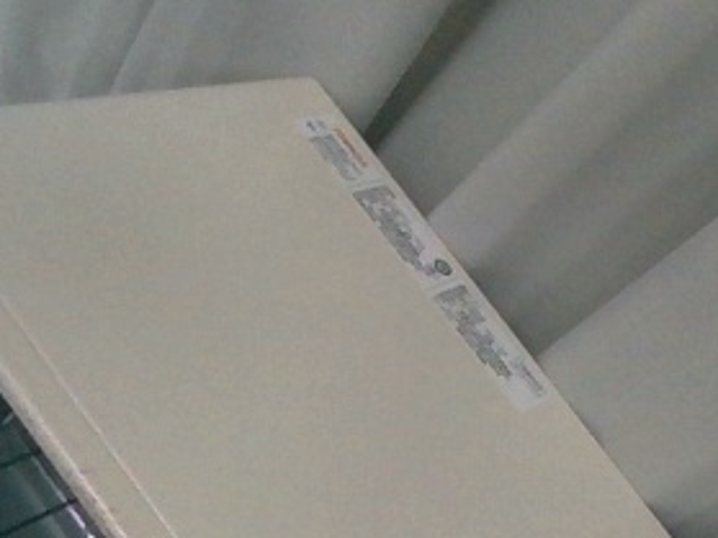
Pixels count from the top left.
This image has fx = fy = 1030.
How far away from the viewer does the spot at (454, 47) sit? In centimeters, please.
about 43.6 cm
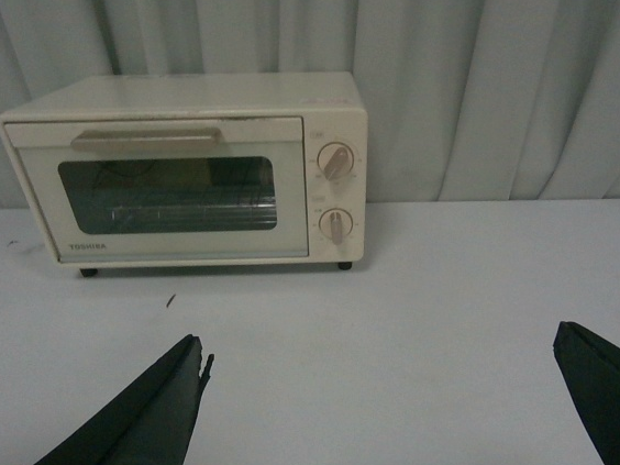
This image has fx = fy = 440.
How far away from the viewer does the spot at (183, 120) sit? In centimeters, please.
about 43.2 cm
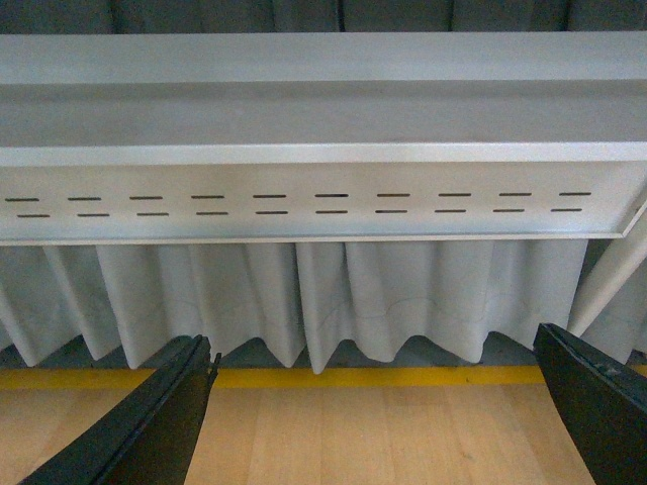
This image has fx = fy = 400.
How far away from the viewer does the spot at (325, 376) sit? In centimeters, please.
about 81.2 cm
